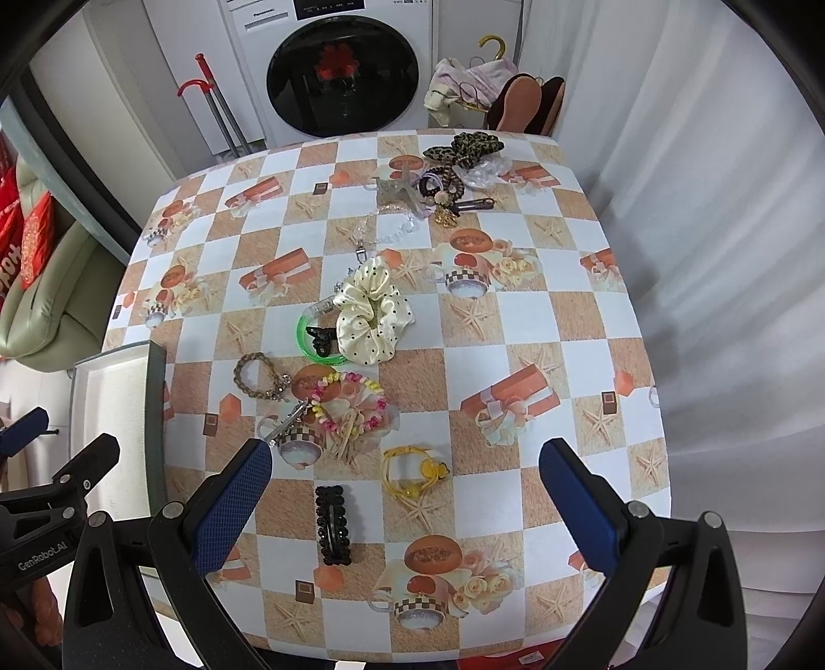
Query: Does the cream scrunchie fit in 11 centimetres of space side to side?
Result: Yes
